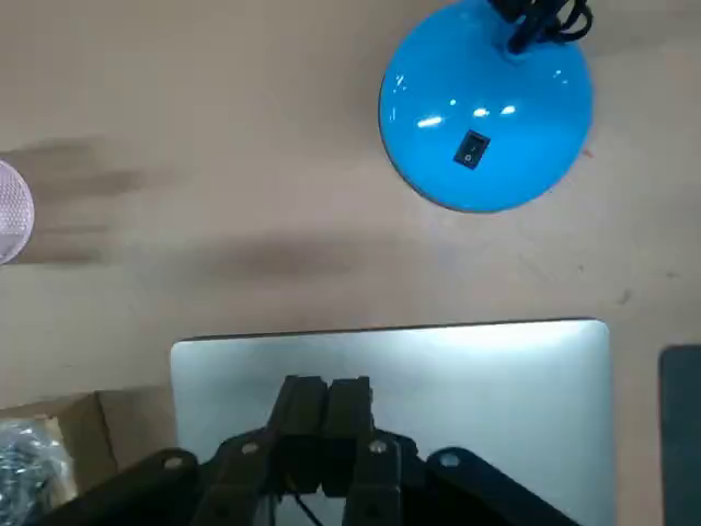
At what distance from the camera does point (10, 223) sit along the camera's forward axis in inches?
11.38

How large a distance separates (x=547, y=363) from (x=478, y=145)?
0.16 meters

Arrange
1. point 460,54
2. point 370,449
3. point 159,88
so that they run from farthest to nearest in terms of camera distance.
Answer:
point 159,88
point 460,54
point 370,449

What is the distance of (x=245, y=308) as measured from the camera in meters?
0.30

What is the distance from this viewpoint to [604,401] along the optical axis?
0.29 m

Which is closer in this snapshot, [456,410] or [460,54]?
[460,54]

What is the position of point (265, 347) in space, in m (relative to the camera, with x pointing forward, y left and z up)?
(0.303, 0.063, -0.057)

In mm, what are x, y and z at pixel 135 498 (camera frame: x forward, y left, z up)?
(86, 45, -47)

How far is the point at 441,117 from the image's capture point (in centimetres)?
28.4

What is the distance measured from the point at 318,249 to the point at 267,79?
0.12 m

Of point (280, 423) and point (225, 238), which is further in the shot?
point (225, 238)

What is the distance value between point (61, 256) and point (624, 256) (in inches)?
15.79

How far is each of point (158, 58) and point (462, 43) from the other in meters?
0.21

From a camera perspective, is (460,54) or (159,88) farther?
(159,88)

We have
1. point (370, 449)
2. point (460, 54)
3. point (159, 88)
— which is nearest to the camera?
point (370, 449)

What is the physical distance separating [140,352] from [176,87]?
19.2cm

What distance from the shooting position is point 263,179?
0.30 meters

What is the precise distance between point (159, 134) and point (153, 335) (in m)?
0.14

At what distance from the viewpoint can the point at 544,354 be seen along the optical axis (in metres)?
0.29

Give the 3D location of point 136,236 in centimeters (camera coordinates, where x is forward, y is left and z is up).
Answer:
(30.3, 15.6, 2.3)

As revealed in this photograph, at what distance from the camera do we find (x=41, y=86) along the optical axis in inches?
11.76

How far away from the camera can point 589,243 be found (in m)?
0.29

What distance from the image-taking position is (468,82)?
279 millimetres
